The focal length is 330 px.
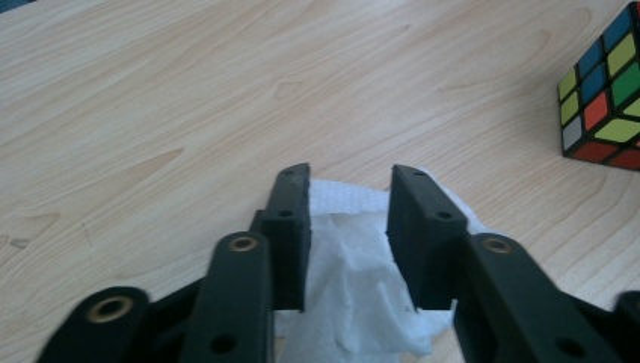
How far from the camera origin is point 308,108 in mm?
201

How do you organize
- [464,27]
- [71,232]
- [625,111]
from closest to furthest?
[625,111] → [71,232] → [464,27]

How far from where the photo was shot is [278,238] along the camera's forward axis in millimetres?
71

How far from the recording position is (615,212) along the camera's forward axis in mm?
166

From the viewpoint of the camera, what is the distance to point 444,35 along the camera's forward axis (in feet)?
0.742

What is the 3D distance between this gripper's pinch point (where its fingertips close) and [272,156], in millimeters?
85

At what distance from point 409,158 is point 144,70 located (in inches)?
7.23

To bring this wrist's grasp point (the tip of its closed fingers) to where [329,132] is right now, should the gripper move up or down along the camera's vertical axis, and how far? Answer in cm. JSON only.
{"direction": "up", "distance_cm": 3.5}

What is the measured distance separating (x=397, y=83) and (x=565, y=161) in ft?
0.341

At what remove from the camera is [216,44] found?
22.8cm

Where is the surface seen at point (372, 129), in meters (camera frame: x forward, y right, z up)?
(0.192, 0.032, 0.030)

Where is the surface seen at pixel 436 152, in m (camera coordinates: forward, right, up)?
(0.184, 0.067, 0.016)

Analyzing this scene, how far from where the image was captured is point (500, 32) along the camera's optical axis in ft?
0.742

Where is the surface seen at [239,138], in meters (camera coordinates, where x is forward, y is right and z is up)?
(0.192, -0.046, 0.025)

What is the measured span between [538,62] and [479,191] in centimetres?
10.9

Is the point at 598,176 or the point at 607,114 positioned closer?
the point at 607,114

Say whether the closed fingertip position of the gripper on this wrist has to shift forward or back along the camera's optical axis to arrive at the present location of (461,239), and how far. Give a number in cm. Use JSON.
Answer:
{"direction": "back", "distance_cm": 4.0}

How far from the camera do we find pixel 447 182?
175mm

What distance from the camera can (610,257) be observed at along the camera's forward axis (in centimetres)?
15.5

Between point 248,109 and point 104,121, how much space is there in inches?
3.51

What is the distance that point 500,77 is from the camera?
0.207m

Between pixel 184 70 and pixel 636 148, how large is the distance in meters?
0.260

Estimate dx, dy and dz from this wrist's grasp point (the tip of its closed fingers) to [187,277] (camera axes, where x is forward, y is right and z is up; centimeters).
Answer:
(4.4, -7.4, -4.0)

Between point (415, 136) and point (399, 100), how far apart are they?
0.091 feet

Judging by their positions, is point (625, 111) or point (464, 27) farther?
point (464, 27)

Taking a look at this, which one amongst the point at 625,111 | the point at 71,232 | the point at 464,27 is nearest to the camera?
the point at 625,111

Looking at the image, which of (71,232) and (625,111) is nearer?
(625,111)
